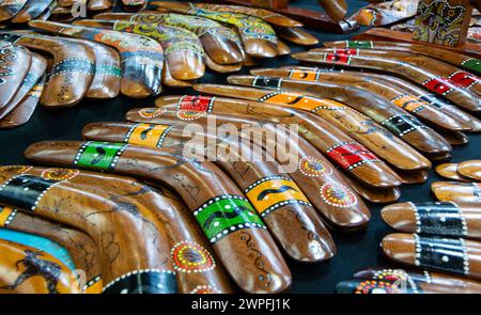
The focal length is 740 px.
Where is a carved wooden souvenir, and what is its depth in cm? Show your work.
Location: (199, 202)
Endpoints: (41, 142), (289, 270)
Apparent span = √((289 - 41)² + (270 - 142)²) = 279 px
Physical span ≈ 28.0 cm
Distance from the camera = focal length × physical span / apparent span = 740 × 28.0 / 279 = 74.3 cm
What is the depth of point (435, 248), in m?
0.708
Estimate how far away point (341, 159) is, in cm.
84.9
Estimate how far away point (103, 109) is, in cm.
98.0
